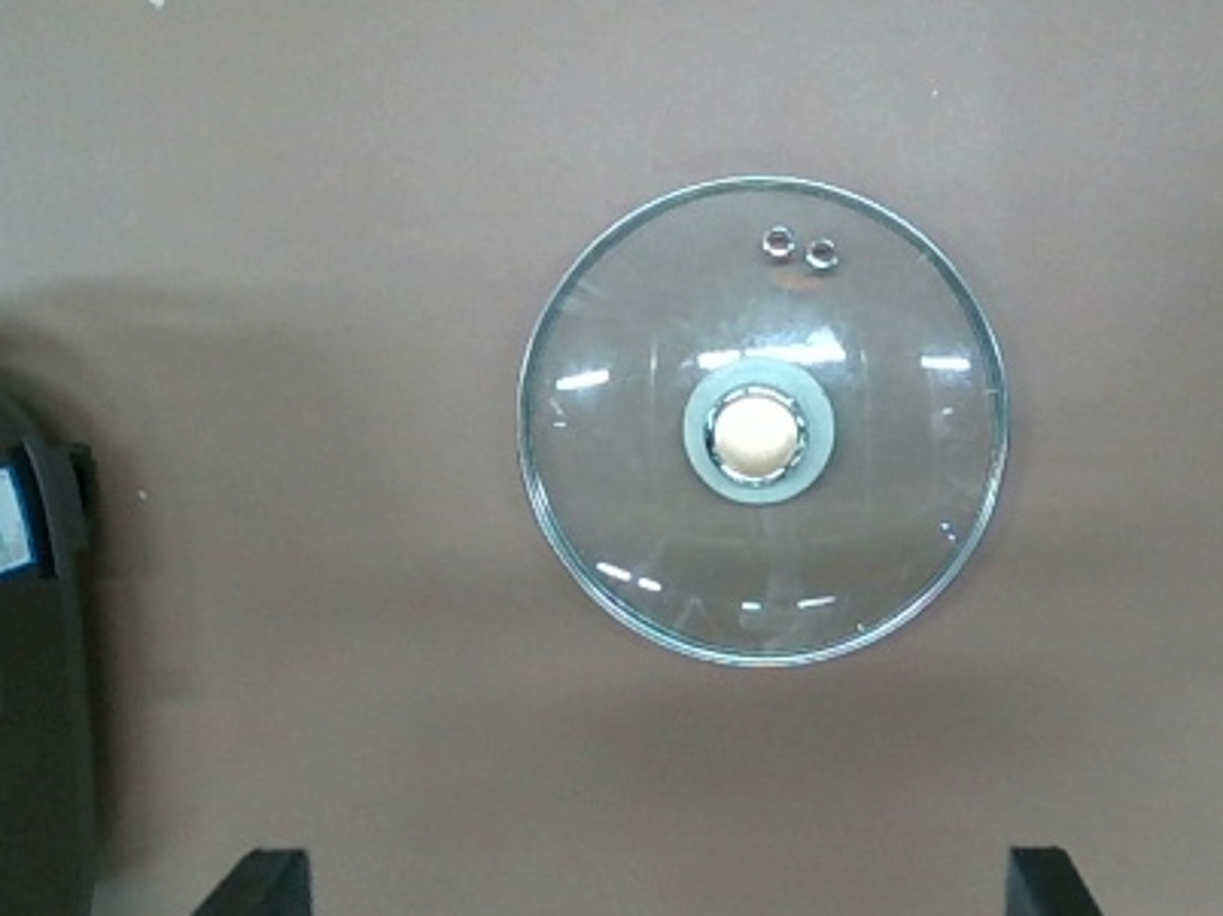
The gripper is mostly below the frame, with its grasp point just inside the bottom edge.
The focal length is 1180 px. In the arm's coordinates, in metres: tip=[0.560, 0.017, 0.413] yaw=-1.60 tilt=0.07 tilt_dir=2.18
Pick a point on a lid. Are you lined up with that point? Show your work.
Lid: at (765, 384)
Going straight down, the gripper lands at: (761, 463)
Error right in the picture ~ 0.002 m
Error up in the picture ~ 0.033 m
Picture right, in the arm's axes = (cos(yaw), sin(yaw)) = (cos(-1.60), sin(-1.60)) = (-0.029, -1.000)
Picture up, in the arm's axes = (-sin(yaw), cos(yaw)) = (1.000, -0.029)
Move = error right * picture right + error up * picture up = 0.002 * (-0.029, -1.000) + 0.033 * (1.000, -0.029) = (0.033, -0.003) m
Goal = tip + move = (0.560, 0.017) + (0.033, -0.003) = (0.593, 0.014) m
Distance to move = sqrt(0.033**2 + (-0.003)**2) = 0.033 m
Lined up (within 0.02 m)? 0.033 >= 0.02, so no
